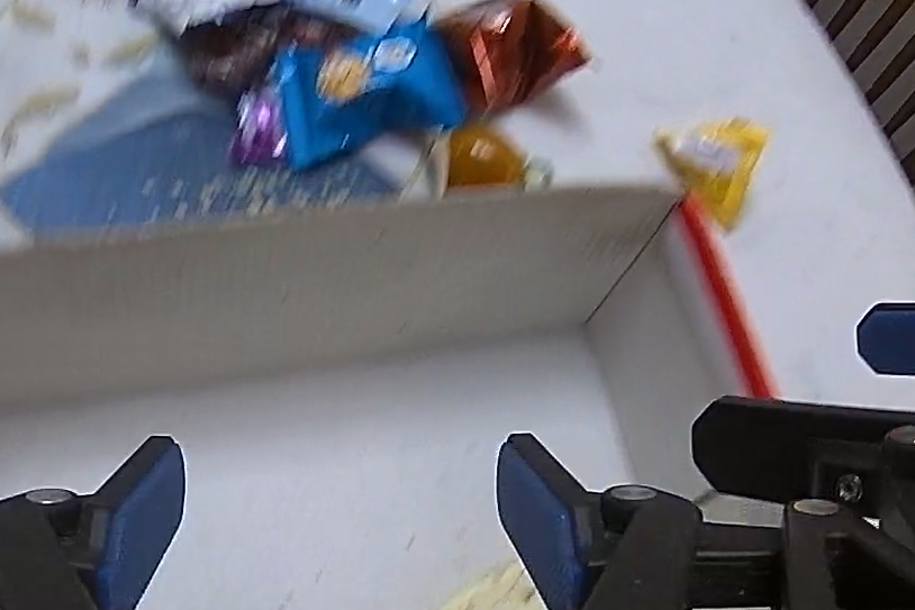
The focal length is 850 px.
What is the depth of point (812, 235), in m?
0.44
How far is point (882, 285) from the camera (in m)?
0.43
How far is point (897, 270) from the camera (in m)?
0.44
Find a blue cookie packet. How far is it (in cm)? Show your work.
Position in the image: (341, 94)
Edges: (282, 112), (449, 64)
Size in the image = √((449 − 282)² + (112 − 64)²) = 174 px
Actual size ≈ 8.6 cm
Depth = focal length × actual size / size in the image = 850 × 8.6 / 174 = 42.0 cm
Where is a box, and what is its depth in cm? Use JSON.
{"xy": [341, 369], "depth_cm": 35.5}
